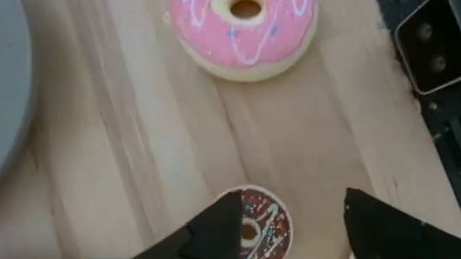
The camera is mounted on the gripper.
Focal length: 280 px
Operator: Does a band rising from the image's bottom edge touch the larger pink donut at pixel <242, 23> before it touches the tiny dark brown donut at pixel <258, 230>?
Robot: no
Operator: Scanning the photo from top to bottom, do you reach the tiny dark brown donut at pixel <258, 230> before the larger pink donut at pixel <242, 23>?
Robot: no
